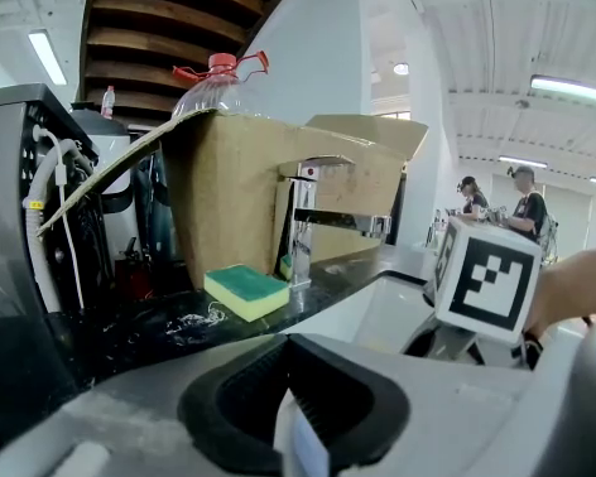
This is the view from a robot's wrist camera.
What is the distance between the camera and pixel x=273, y=163? Use m. Answer in JSON. -> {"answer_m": 0.249}
which one is more distant pixel x=203, y=95 or pixel x=224, y=112
Answer in JSON. -> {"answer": "pixel x=203, y=95"}
Say which is more distant from the camera: pixel x=274, y=97 or pixel x=421, y=179. Answer in JSON. -> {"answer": "pixel x=421, y=179"}
From this vantage point, how far off is pixel x=330, y=61? Use m. Answer in JSON. -> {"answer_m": 0.791}
What's the distance to pixel x=245, y=234 from the camera position? Use m. Answer in JSON. -> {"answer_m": 0.263}
